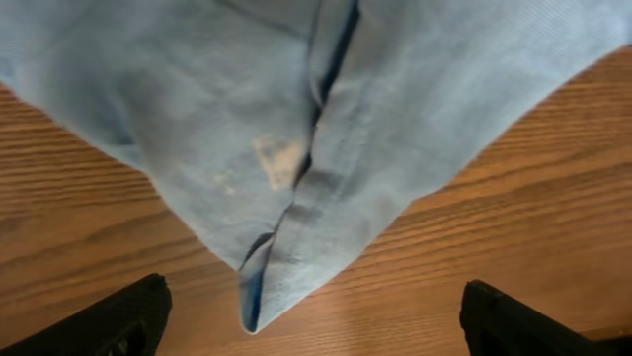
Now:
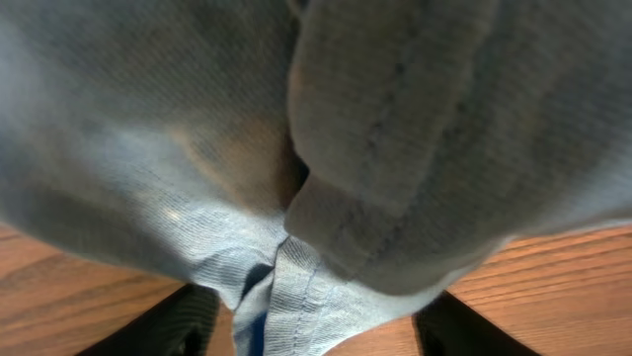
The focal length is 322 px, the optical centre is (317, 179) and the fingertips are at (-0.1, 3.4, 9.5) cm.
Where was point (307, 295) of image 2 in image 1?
[292, 251]
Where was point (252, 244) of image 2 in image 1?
[264, 218]
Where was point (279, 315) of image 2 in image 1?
[274, 265]
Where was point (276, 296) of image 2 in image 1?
[273, 252]
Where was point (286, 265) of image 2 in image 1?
[287, 224]
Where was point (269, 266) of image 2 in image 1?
[271, 233]
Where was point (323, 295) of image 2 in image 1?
[303, 251]
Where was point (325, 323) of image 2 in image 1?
[301, 277]
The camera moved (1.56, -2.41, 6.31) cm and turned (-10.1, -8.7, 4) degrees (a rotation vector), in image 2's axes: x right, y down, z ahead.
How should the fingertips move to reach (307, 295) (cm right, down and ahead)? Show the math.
In image 1: (292, 251)
Lens distortion: small
Corrected for the turn = (292, 251) rotated by (10.1, 8.7, -4) degrees = (344, 193)
Parallax in y = 193 - 295 = -102 px
Pixels from centre = 193 - 179 = 14 px
Depth = (focal length * move down - pixels from centre * move ahead) / parallax = (322 * (-2.41) - 14 * 6.31) / (-102) = (-776.02 - 88.34) / (-102) = -864.36 / (-102) = 8.5 cm
Right of the camera = (x - centre x) * depth / focal length = (307 - 317) * 8.5 / 322 = -0.3 cm
Down from the camera = (y - centre y) * depth / focal length = (295 - 179) * 8.5 / 322 = 3.1 cm
Offset = (right, down, depth) - fingertips = (-0.3, 3.1, 8.5) - (-0.1, 3.4, 9.5) = (-0.2, -0.3, -1.0) cm
Would the fingertips close on that exact spot? yes
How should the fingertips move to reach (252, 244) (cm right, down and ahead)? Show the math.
In image 1: (264, 218)
Lens distortion: small
Corrected for the turn = (264, 218) rotated by (10.1, 8.7, -4) degrees = (314, 163)
Parallax in y = 163 - 244 = -81 px
Pixels from centre = 163 - 179 = -16 px
Depth = (focal length * move down - pixels from centre * move ahead) / parallax = (322 * (-2.41) - (-16) * 6.31) / (-81) = (-776.02 - (-100.96)) / (-81) = -675.06 / (-81) = 8.3 cm
Right of the camera = (x - centre x) * depth / focal length = (252 - 317) * 8.3 / 322 = -1.7 cm
Down from the camera = (y - centre y) * depth / focal length = (244 - 179) * 8.3 / 322 = 1.7 cm
Offset = (right, down, depth) - fingertips = (-1.7, 1.7, 8.3) - (-0.1, 3.4, 9.5) = (-1.6, -1.7, -1.2) cm
Would the fingertips close on that exact spot? no
